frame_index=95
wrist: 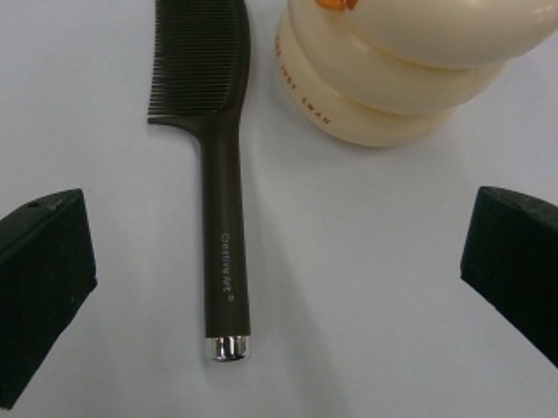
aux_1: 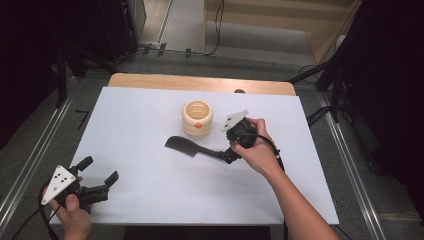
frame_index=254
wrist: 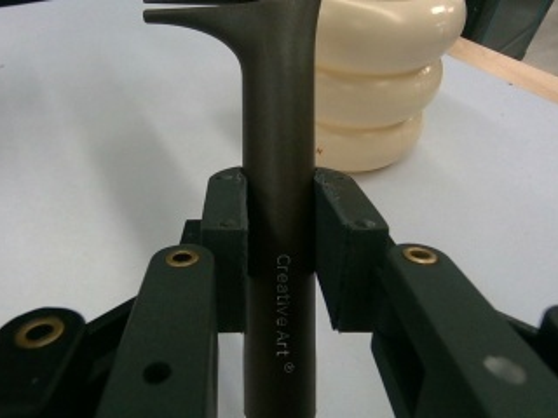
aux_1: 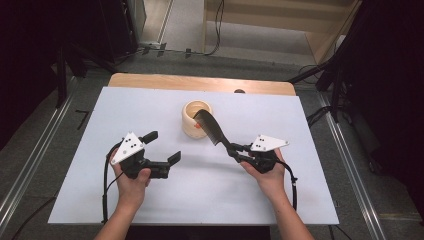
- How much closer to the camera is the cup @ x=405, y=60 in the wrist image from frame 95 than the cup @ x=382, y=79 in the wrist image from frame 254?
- 52 mm
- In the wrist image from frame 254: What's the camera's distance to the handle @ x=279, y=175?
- 89 mm
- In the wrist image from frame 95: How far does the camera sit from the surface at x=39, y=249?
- 67 mm
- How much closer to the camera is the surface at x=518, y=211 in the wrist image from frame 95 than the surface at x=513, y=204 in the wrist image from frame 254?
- 157 mm
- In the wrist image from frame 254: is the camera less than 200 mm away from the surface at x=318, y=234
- Yes
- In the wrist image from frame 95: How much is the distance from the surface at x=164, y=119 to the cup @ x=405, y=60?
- 111 mm
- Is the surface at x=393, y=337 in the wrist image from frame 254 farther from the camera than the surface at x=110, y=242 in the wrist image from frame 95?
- No
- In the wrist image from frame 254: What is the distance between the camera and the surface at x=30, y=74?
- 309 mm
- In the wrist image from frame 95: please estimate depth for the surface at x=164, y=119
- 183 mm
